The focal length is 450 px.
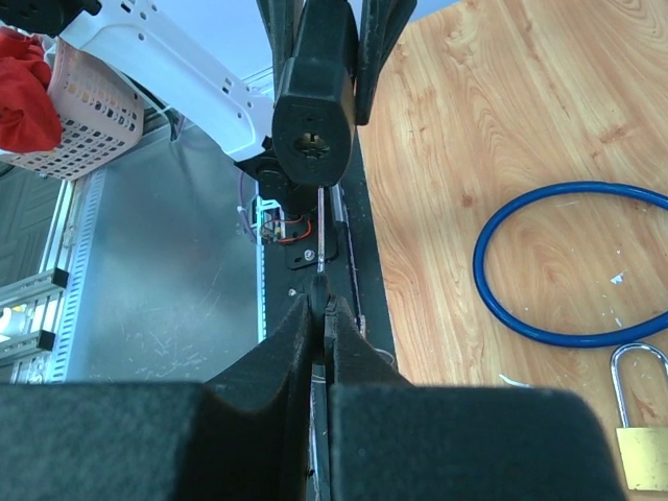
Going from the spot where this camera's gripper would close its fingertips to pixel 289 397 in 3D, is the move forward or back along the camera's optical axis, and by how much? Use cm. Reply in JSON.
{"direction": "back", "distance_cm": 7.8}

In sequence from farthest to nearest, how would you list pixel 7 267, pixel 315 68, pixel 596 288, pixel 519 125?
pixel 7 267 > pixel 519 125 > pixel 596 288 > pixel 315 68

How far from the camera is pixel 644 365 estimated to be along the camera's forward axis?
379mm

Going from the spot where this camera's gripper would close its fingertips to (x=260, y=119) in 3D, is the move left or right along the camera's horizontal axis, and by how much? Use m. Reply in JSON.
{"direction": "left", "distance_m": 0.073}

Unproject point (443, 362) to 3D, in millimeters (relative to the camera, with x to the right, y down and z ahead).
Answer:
(111, 113, 452)

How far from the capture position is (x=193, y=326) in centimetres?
60.8

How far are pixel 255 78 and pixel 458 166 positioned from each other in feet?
1.43

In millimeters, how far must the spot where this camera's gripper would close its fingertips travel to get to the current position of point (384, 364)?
60

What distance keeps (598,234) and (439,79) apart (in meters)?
0.30

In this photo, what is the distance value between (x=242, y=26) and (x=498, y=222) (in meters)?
0.52

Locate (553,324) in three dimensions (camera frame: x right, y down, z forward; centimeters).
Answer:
(21.0, 7.0, 42.4)

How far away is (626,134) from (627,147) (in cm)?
1.8

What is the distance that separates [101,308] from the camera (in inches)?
27.58

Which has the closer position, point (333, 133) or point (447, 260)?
point (333, 133)

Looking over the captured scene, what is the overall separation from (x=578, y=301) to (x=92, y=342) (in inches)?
25.76

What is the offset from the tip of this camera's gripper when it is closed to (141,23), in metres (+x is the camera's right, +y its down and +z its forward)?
(-0.155, -0.206, 0.219)

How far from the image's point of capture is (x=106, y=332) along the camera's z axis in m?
0.67

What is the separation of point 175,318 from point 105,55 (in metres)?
0.36

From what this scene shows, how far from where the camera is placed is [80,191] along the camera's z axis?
2.863 feet

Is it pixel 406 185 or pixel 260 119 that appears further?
pixel 406 185

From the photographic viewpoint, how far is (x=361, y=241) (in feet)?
1.84

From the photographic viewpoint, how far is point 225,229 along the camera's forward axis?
2.173 ft

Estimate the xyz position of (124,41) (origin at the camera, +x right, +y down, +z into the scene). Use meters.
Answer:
(-0.171, -0.172, 0.368)

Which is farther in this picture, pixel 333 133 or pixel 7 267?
pixel 7 267

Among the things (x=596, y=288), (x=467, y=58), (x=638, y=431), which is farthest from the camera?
(x=467, y=58)

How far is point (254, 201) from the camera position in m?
0.66

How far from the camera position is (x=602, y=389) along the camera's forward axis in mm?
384
